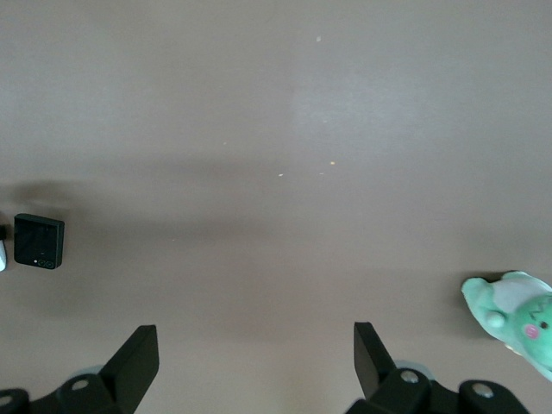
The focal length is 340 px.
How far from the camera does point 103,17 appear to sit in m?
0.477

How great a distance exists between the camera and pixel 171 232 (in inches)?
21.45

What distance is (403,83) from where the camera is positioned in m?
0.484

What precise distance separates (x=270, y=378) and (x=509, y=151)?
1.784 ft

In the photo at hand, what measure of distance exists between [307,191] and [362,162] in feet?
0.311

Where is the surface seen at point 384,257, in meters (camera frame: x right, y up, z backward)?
(0.173, -0.080, -0.542)

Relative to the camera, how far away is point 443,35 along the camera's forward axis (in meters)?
0.467

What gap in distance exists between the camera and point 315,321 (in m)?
0.571

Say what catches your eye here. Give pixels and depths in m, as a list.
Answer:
- green plush toy (517,320): 0.427 m

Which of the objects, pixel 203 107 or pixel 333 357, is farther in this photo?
pixel 333 357

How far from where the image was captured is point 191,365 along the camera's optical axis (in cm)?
59.8

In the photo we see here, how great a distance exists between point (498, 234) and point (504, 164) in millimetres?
111

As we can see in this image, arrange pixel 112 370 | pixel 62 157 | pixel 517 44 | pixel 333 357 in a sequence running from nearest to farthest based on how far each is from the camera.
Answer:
pixel 112 370, pixel 517 44, pixel 62 157, pixel 333 357

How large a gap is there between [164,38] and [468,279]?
0.603 meters

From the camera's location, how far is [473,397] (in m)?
0.093

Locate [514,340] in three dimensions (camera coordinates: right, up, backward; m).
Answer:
(0.315, -0.176, -0.440)

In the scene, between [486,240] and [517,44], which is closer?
[517,44]

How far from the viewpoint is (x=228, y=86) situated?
49.2 centimetres
